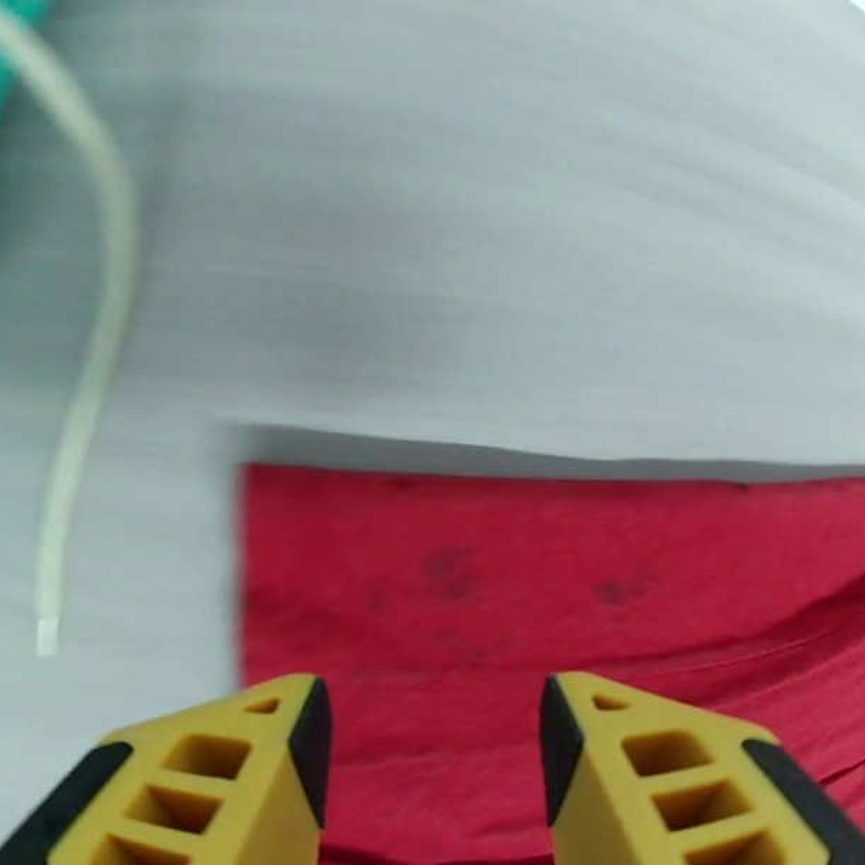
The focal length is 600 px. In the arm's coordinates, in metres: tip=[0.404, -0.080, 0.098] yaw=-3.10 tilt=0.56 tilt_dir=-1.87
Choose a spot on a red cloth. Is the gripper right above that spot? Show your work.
Red cloth: at (797, 608)
Spot straight below the gripper: (357, 596)
Error right in the picture ≈ 0.190 m
Error up in the picture ≈ -0.026 m
Picture right, in the arm's axes = (cos(yaw), sin(yaw)) = (cos(-3.10), sin(-3.10)) = (-0.999, -0.042)
Picture up, in the arm's axes = (-sin(yaw), cos(yaw)) = (0.042, -0.999)
Move = error right * picture right + error up * picture up = 0.190 * (-0.999, -0.042) + (-0.026) * (0.042, -0.999) = (-0.191, 0.018) m
Target = tip + move = (0.404, -0.080) + (-0.191, 0.018) = (0.213, -0.062) m
Distance to move = sqrt((-0.191)^2 + 0.018^2) = 0.192 m
Lined up (within 0.02 m)? 0.192 >= 0.02, so no
